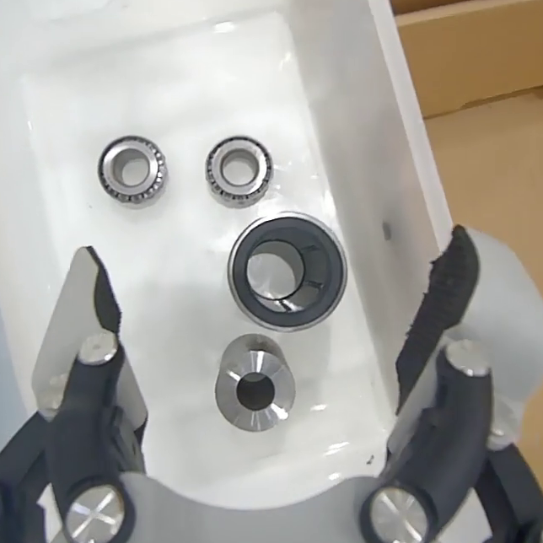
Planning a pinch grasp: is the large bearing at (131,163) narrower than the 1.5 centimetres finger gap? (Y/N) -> N
